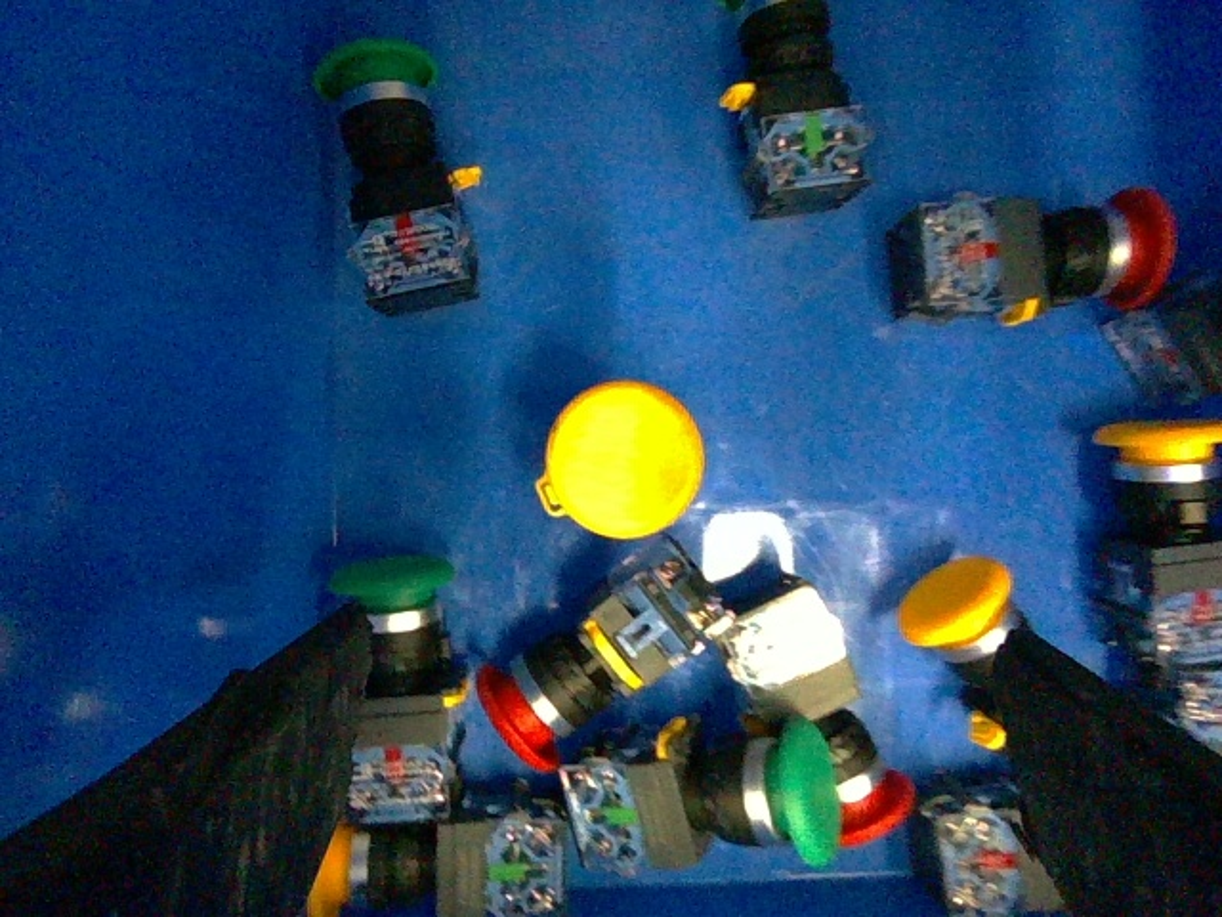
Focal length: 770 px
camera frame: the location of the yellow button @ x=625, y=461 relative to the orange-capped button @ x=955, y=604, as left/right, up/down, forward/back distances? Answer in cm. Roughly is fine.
10 centimetres left / 4 centimetres up / 5 centimetres back
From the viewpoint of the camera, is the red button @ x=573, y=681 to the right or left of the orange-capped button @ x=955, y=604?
left
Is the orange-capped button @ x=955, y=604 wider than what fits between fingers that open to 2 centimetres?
yep
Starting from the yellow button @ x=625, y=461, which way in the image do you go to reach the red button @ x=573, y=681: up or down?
down
